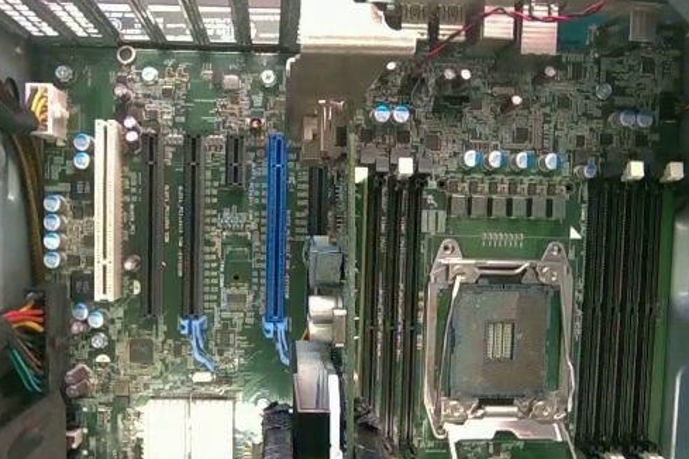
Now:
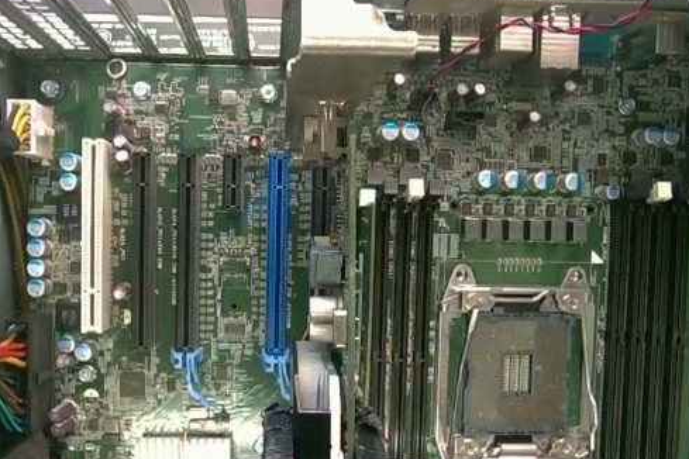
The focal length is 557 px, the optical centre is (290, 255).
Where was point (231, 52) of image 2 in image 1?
[234, 40]
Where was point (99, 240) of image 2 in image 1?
[111, 214]
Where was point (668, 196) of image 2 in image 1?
[640, 175]
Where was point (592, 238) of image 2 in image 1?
[571, 215]
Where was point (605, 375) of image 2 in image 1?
[582, 342]
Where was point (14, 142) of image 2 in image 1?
[34, 122]
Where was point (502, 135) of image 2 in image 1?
[487, 118]
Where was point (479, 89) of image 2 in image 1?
[465, 74]
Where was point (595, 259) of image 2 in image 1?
[573, 235]
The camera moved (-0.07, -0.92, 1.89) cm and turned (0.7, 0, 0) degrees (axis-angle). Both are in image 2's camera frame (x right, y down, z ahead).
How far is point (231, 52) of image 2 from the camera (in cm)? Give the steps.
Match in image 1: (234, 40)
Lens distortion: small
Corrected for the turn = (234, 40) rotated by (-0.7, 0, 0) degrees = (234, 48)
Disparity in y = 48 - 52 = -4 px, too small to triangulate
Depth by eye ≈ 24.4 cm
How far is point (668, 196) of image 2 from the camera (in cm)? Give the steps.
Match in image 1: (640, 175)
Lens distortion: small
Corrected for the turn = (640, 175) rotated by (-0.7, 0, 0) degrees = (639, 182)
Disparity in x = 639 - 668 = -29 px
Pixels from centre = 639 - 290 = 349 px
Depth = (focal length * move right - pixels from centre * move ahead) / disparity = (557 * (-0.07) - 349 * 1.89) / (-29) = (-38.99 - 659.61) / (-29) = -698.6 / (-29) = 24.1 cm
